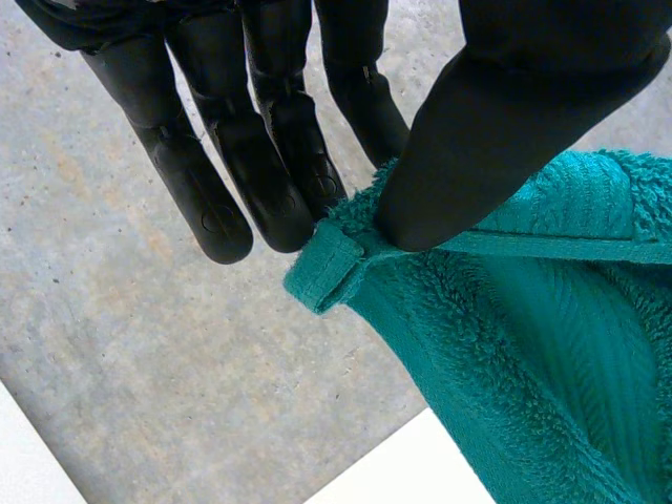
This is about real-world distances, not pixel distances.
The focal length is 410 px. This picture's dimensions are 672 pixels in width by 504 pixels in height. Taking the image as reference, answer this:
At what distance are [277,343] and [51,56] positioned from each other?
0.53 m

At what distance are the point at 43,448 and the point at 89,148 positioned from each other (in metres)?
0.41

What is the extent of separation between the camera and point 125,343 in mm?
583

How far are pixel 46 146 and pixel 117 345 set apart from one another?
30.0 centimetres

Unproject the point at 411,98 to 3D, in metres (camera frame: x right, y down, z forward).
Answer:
(0.122, -0.259, 0.676)

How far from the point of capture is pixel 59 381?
22.28 inches

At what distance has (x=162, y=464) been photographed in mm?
583

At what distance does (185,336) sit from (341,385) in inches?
9.62

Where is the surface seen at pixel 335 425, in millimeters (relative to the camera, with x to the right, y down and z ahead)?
(-2, 260, 627)

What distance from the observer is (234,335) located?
60.8cm

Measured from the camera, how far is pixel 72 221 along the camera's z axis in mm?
579

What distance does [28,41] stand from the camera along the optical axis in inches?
22.91

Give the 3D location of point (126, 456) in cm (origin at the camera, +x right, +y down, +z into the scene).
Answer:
(-29.6, 28.3, 57.5)

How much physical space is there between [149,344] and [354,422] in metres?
0.33

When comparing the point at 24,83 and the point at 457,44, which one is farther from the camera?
the point at 457,44

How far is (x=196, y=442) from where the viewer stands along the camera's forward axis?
1.942ft

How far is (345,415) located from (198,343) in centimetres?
24.6

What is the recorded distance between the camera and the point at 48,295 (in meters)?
0.57

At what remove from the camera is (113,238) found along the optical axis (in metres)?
0.59
